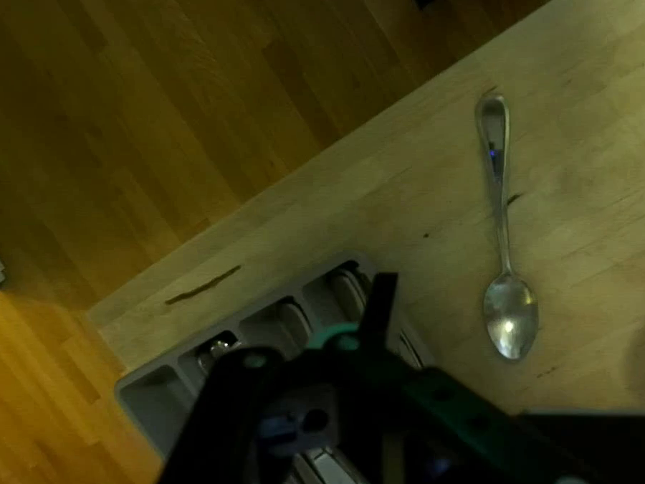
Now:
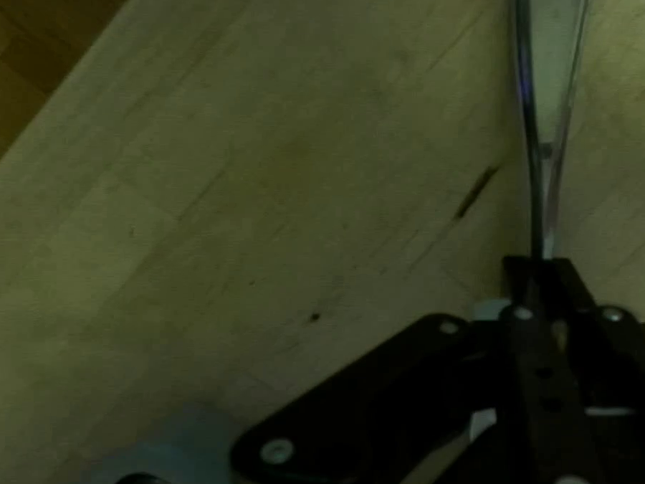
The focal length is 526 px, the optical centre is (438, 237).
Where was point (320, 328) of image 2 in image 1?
[426, 241]
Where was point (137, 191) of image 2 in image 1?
[379, 164]
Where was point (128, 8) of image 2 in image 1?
[401, 100]
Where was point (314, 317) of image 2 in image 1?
[426, 235]
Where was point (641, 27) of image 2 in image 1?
[594, 154]
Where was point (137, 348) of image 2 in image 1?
[355, 225]
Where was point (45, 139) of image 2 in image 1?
[356, 137]
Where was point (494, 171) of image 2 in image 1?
[517, 196]
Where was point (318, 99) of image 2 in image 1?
[455, 148]
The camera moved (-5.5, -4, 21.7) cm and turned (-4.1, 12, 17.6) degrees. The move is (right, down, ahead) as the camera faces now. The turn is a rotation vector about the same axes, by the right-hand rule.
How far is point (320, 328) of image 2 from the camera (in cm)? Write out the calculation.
Match in image 1: (426, 241)
Lens distortion: small
Corrected for the turn = (426, 241) rotated by (4.1, -12, -17.6) degrees = (311, 224)
Shift in y = 224 - 328 = -104 px
Pixels from centre = 224 - 237 = -13 px
Depth = (focal length × move down - pixels from centre × move ahead) / shift = (526 × (-4) - (-13) × 21.7) / (-104) = (-2104 - (-282.1)) / (-104) = -1821.9 / (-104) = 17.5 cm
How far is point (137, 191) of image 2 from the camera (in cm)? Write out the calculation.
Match in image 1: (379, 164)
Lens distortion: small
Corrected for the turn = (379, 164) rotated by (4.1, -12, -17.6) degrees = (236, 161)
Shift in x = 236 - 137 = 99 px
Pixels from centre = 236 - 438 = -202 px
Depth = (focal length × move right - pixels from centre × move ahead) / shift = (526 × (-5.5) - (-202) × 21.7) / 99 = (-2893 - (-4383.4)) / 99 = 1490.4 / 99 = 15.1 cm
